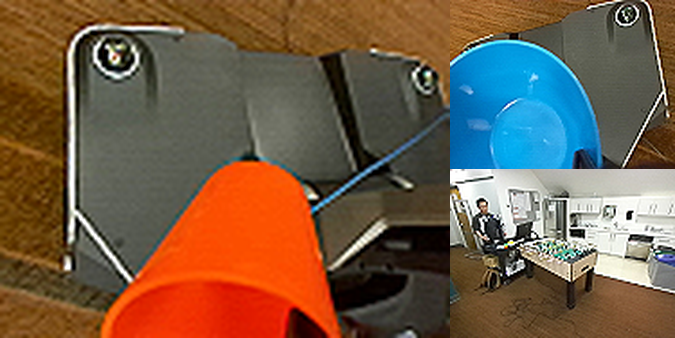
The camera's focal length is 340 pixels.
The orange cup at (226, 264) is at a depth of 0.094 m.
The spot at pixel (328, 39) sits 0.872 m from the camera.
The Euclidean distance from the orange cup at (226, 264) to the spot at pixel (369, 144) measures 0.517 m.
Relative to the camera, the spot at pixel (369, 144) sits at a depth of 0.547 m.
